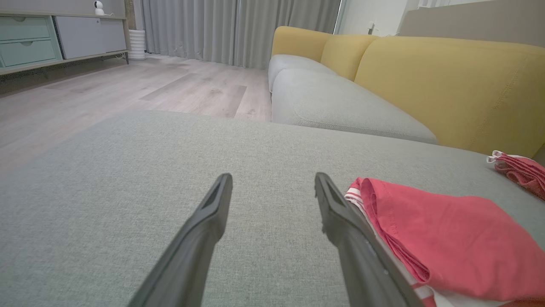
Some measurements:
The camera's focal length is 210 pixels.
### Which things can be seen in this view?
Two gripper fingers, red fabric items, a grey and yellow sofa, a low cabinet, curtains and a light wood-look floor.

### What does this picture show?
A gripper's two dark fingers reach over a grey upholstered surface with folded red fabric on it, in a room with a yellow and grey sofa, a low cabinet and grey curtains.

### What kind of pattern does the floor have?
It has a pale wood-grain plank pattern.

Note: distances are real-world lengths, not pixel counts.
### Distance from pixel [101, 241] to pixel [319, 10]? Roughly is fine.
Roughly 3.9 m

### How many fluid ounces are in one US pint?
16 fluid ounces

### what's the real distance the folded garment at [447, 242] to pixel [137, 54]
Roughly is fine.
Roughly 3.6 m

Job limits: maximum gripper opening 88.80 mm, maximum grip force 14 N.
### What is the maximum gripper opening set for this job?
88.80 mm

